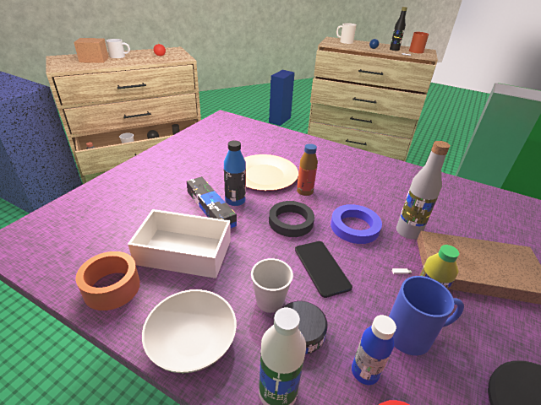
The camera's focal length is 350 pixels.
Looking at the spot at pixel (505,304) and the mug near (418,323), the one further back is the spot at pixel (505,304).
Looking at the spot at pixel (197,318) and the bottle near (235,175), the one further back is the bottle near (235,175).
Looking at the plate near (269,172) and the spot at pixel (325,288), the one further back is the plate near (269,172).
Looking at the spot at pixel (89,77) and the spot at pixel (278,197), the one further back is the spot at pixel (89,77).
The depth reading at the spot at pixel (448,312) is 20.7 inches.
